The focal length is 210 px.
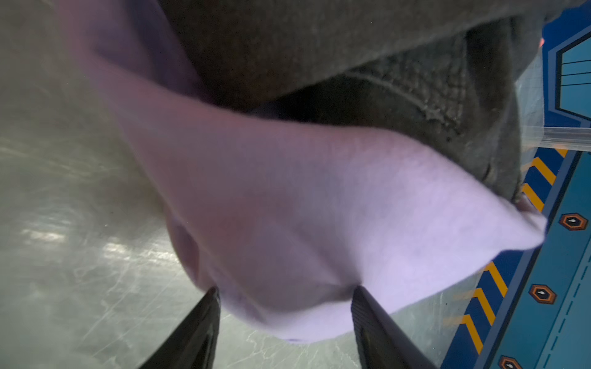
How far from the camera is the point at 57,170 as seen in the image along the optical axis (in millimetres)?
92

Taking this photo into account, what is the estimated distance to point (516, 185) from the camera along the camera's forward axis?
9.7 centimetres

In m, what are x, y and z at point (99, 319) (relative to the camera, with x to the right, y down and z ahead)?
(-0.104, 0.071, 0.113)

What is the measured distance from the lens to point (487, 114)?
0.256ft

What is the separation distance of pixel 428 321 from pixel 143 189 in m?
0.550

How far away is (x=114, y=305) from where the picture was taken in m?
0.115

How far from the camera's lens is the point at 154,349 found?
0.133 metres

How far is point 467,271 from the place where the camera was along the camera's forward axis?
110 mm

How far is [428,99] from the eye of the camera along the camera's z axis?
71 millimetres

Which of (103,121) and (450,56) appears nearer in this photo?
(450,56)

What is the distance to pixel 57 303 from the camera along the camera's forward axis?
4.02 inches

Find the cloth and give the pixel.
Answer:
[319,208]

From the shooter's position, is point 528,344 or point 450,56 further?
point 528,344

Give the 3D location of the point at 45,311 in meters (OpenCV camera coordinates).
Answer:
(-0.119, 0.060, 0.100)

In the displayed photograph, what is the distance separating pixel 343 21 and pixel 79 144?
4.70 inches

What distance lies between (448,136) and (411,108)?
1.9 centimetres

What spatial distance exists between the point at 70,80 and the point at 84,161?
33mm

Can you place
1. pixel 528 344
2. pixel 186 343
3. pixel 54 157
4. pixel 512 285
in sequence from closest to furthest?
pixel 186 343 < pixel 54 157 < pixel 528 344 < pixel 512 285
